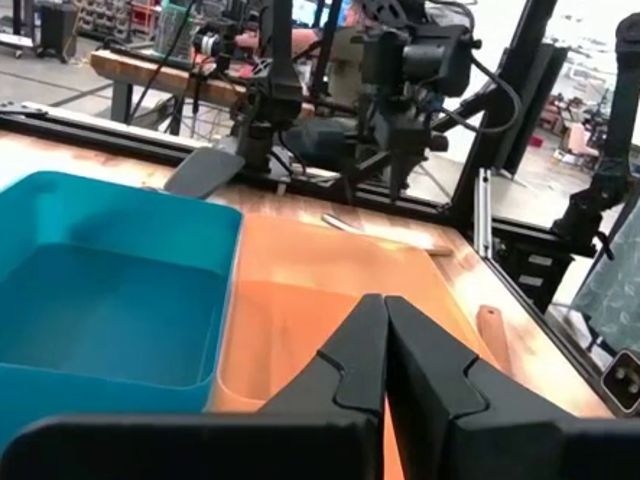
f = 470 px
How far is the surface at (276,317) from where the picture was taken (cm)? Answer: about 43.2 cm
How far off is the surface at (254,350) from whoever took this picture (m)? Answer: about 0.379 m
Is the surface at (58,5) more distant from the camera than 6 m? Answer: nope
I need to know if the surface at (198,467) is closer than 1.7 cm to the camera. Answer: nope
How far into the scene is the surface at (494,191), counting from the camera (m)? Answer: about 0.857 m
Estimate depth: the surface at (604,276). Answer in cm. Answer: about 172.0 cm
